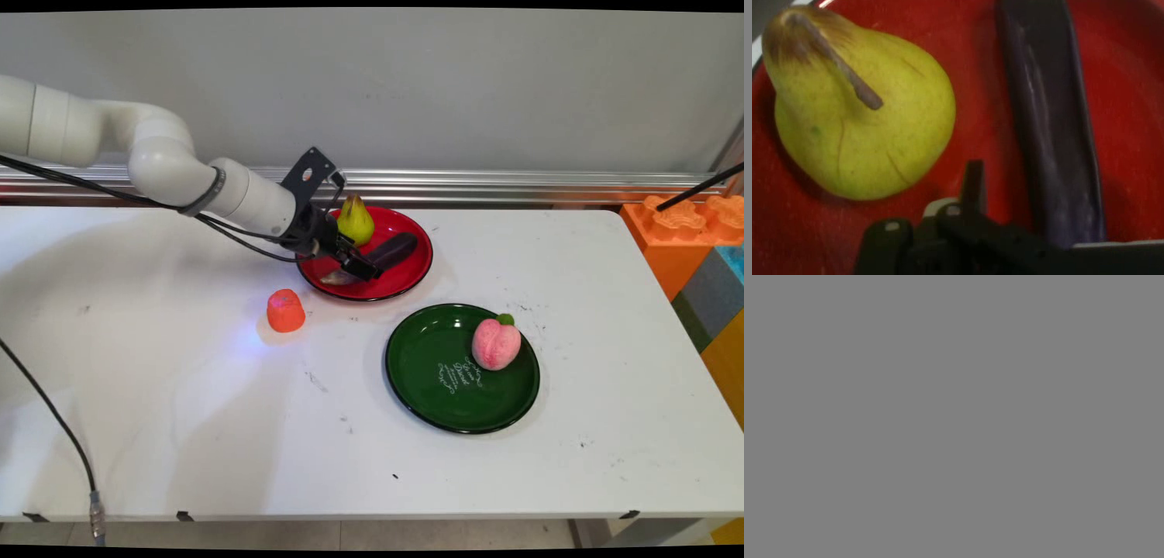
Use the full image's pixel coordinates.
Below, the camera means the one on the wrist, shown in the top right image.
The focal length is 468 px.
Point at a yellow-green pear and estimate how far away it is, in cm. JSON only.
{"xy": [857, 113], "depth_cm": 17.4}
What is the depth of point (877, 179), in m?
0.189
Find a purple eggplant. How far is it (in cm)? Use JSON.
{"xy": [1051, 128], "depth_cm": 21.4}
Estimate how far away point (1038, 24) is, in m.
0.237
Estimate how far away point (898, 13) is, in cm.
26.6
